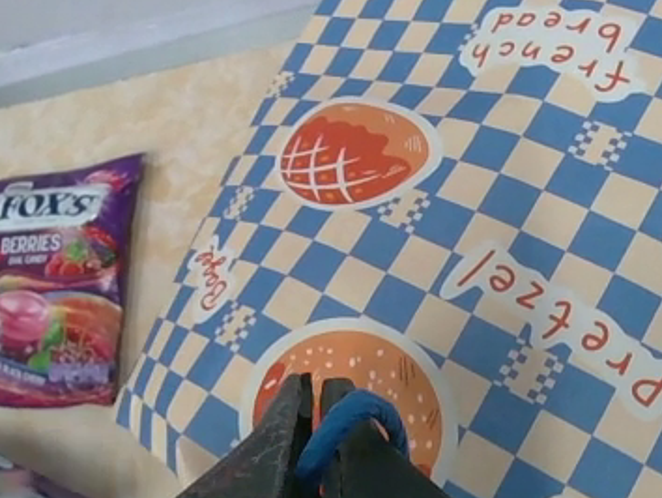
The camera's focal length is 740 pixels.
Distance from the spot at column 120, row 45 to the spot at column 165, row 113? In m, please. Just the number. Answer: 0.072
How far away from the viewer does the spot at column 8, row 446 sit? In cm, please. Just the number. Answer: 48.5
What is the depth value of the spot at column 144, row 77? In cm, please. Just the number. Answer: 51.2
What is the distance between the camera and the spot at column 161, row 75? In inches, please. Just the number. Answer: 19.9
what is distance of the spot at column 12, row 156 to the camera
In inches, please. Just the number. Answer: 21.5
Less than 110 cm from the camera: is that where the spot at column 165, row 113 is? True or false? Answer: True.
